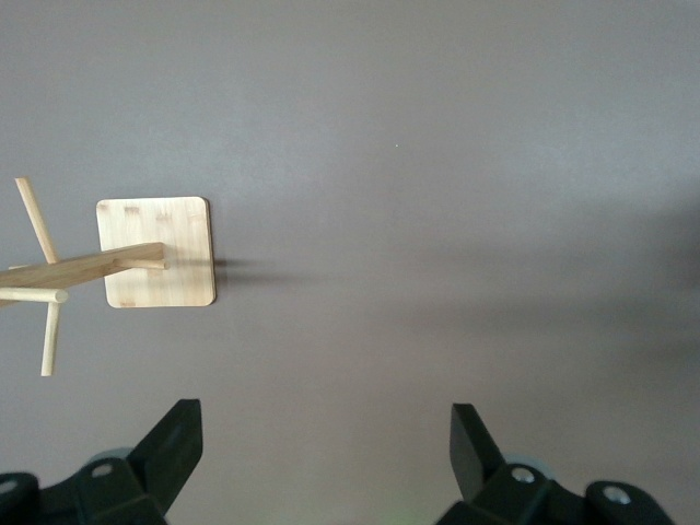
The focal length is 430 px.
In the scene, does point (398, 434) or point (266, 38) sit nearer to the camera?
point (266, 38)

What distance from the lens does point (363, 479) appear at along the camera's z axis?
68.2 centimetres

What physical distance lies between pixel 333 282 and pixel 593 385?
0.435m

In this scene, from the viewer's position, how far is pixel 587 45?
0.578 metres

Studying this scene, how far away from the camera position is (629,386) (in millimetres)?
654

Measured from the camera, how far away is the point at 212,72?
23.08 inches

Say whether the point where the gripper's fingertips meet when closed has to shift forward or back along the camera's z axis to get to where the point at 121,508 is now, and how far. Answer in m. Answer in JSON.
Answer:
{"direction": "back", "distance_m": 0.079}

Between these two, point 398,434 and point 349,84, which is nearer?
point 349,84

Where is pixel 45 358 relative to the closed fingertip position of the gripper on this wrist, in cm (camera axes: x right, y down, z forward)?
(-27.9, 2.3, 23.0)

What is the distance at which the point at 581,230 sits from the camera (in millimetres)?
617

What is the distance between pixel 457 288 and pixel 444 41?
0.347 meters

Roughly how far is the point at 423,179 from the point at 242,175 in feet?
0.855

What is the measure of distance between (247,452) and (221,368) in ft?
0.481

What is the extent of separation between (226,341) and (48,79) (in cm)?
44.7

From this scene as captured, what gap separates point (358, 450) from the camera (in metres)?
0.674

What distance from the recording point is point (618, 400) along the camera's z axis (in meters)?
0.658

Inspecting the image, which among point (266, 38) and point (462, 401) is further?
point (462, 401)

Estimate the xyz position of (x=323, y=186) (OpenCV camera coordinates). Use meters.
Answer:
(-0.043, -0.116, 0.610)

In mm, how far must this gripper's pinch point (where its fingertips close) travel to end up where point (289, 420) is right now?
541

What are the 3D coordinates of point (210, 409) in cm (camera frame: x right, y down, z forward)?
(-22.5, 22.4, 66.5)

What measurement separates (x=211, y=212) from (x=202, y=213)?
0.042ft

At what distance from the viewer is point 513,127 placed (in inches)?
23.45

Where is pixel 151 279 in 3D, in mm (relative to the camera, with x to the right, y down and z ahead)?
(-299, 18, 625)

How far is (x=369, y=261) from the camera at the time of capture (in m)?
0.626

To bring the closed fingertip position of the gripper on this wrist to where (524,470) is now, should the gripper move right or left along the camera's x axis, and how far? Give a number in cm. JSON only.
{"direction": "right", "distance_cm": 5.2}
